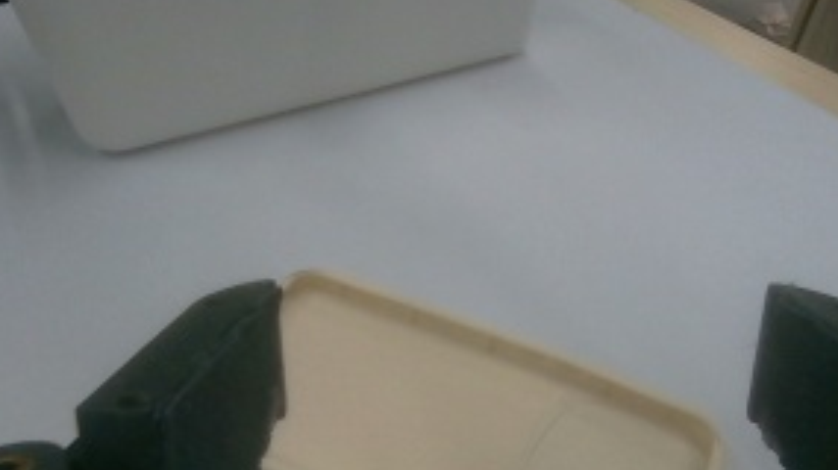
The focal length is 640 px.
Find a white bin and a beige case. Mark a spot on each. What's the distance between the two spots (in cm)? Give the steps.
White bin: pixel (207, 24), depth ~ 28.9 cm
Beige case: pixel (460, 442), depth ~ 21.1 cm
Difference across the image ~ 20.4 cm
Depth difference = 28.9 - 21.1 = 7.8 cm
Total distance = sqrt(difference across the image**2 + depth difference**2) = sqrt(20.4**2 + 7.8**2) = 21.8 cm
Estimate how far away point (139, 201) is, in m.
0.290
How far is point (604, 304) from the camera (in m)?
0.260
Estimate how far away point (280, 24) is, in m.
0.307
